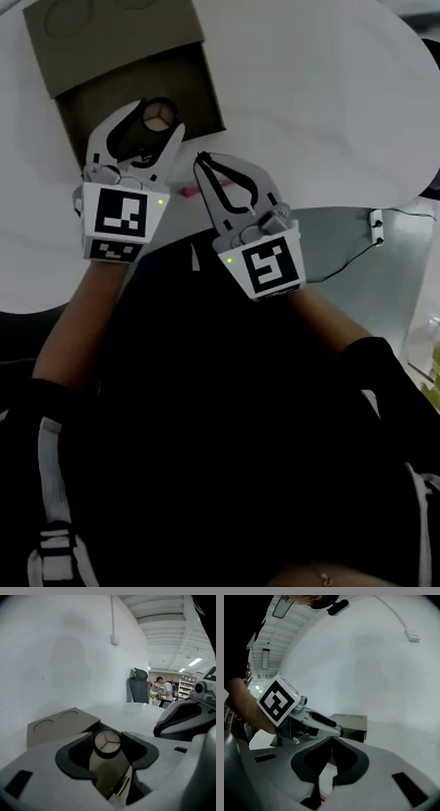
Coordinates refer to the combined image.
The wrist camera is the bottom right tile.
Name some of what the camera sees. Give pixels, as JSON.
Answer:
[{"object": "box", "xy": [351, 724]}]

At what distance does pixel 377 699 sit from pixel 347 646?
44.4 cm

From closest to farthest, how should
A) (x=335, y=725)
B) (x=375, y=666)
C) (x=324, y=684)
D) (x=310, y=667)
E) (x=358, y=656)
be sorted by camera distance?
(x=335, y=725), (x=375, y=666), (x=358, y=656), (x=324, y=684), (x=310, y=667)

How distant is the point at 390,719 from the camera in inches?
12.32

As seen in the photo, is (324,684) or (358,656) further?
(324,684)

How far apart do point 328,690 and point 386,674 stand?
46.2cm

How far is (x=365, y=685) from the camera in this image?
0.381m

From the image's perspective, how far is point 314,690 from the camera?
709 millimetres

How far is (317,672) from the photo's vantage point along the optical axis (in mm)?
630

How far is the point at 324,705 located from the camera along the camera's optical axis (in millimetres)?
655

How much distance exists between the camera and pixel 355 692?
432 millimetres

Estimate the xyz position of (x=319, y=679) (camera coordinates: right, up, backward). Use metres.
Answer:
(-0.123, 0.239, -0.627)

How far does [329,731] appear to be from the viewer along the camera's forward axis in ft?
0.474

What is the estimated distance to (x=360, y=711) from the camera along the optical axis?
1.424ft

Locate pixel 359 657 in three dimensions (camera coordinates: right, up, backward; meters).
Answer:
(0.182, 0.308, -0.362)

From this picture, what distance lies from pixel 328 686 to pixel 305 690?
0.431 meters

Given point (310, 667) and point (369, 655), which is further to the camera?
point (310, 667)

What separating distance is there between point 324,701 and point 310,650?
664mm
